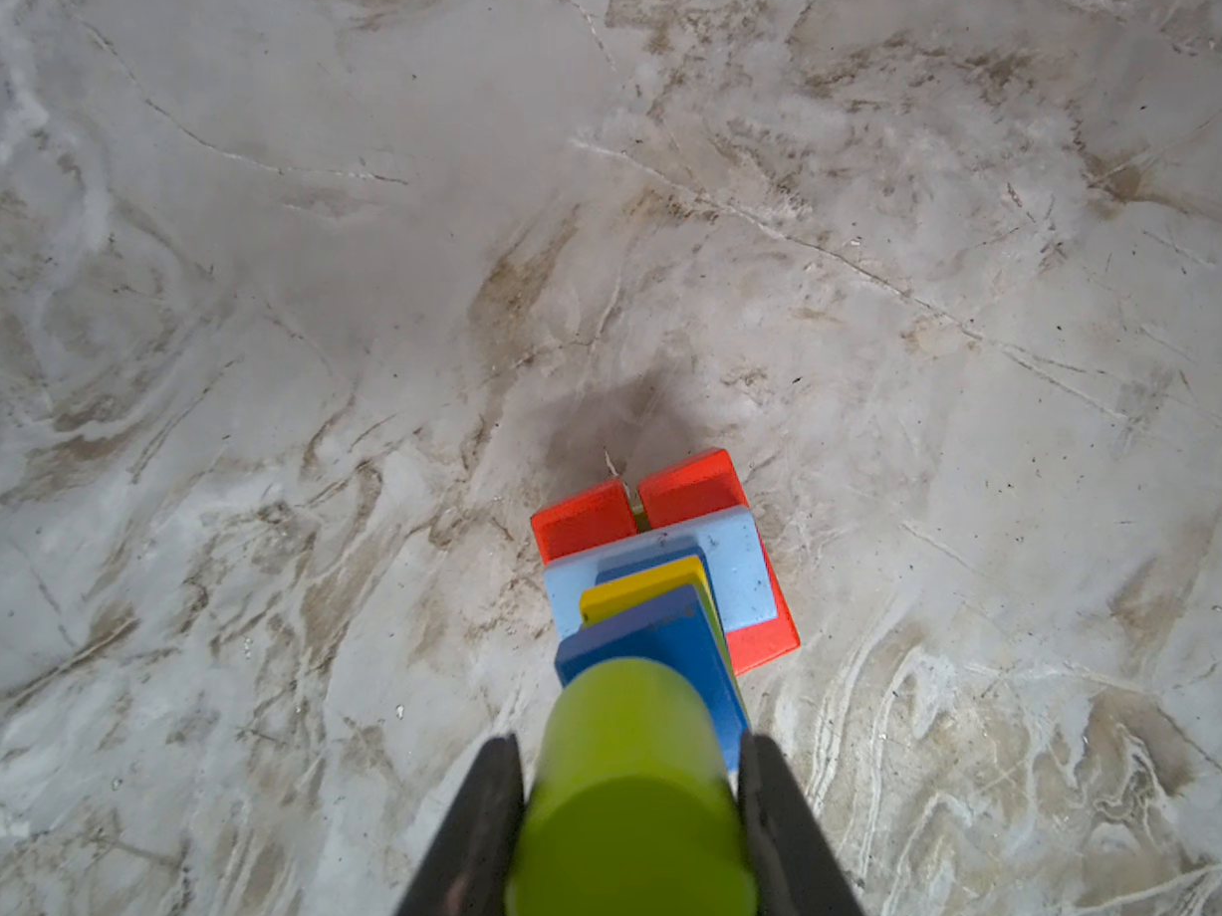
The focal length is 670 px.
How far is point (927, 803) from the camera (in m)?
0.245
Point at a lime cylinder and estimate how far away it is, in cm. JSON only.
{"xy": [627, 885], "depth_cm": 7.8}
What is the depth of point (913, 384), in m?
0.250
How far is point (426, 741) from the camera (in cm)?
24.4
